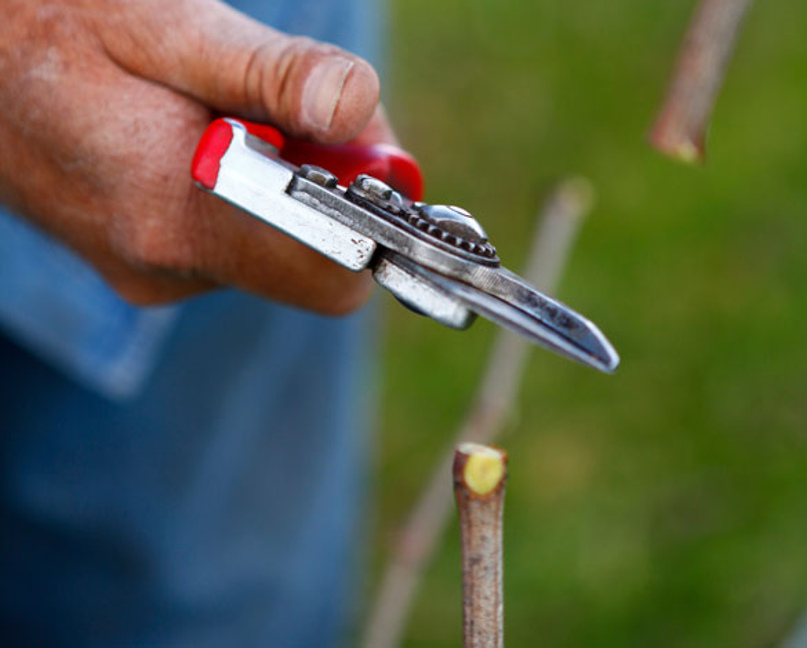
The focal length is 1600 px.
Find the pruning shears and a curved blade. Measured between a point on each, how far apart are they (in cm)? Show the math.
Pruning shears: at (386, 230), depth: about 42.4 cm
Curved blade: at (527, 316), depth: about 41.8 cm
Difference in the image plane: about 4.3 cm
Depth difference = 42.4 - 41.8 = 0.6 cm
Total distance = sqrt(difference in the image plane^2 + depth difference^2) = sqrt(4.3^2 + 0.6^2) = 4.3 cm
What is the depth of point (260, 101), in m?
0.455
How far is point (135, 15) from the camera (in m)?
0.452
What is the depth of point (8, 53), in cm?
45.8
